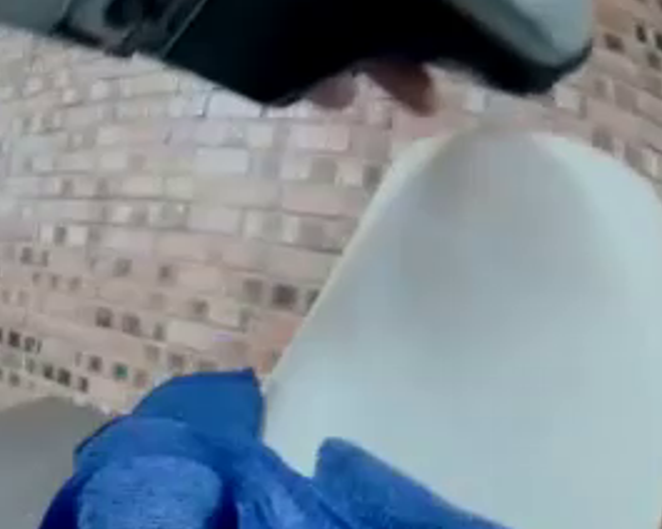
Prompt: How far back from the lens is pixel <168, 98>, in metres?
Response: 0.806 metres

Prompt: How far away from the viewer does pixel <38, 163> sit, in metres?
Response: 0.818 metres

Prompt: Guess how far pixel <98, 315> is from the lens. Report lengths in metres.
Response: 0.759 metres

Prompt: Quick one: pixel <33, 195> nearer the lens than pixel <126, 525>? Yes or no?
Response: No

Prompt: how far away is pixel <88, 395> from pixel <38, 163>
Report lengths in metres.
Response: 0.647 metres

